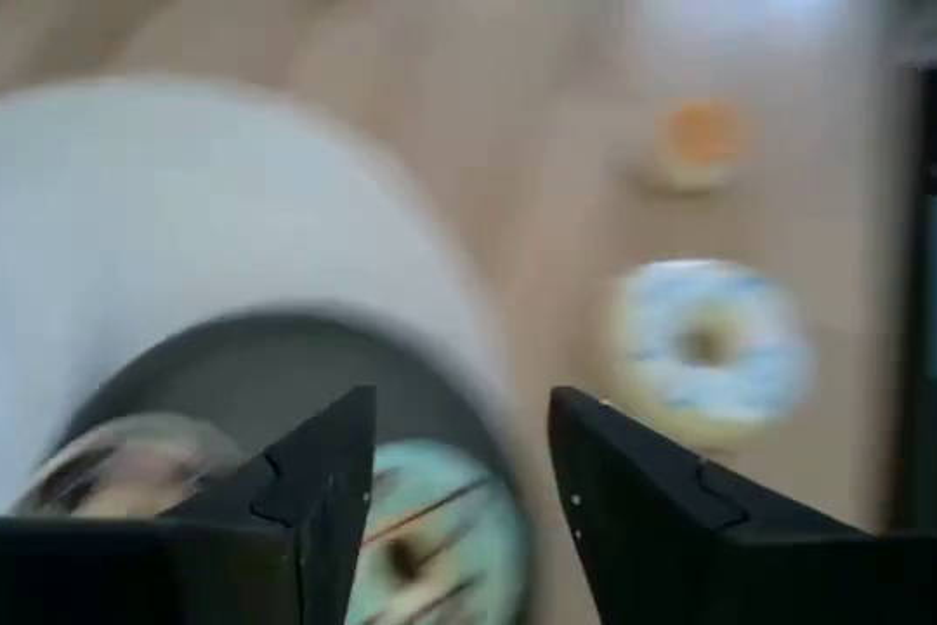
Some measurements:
Input: Suppose a pointer is wrongly resting on the green donut near <431, 542> instead of the chocolate donut near <110, 478>. To fix it, should it slide left or right in the picture?
Output: left
Input: Which direction, left or right, would a camera pan that heads away from the chocolate donut near <110, 478>?
Output: right
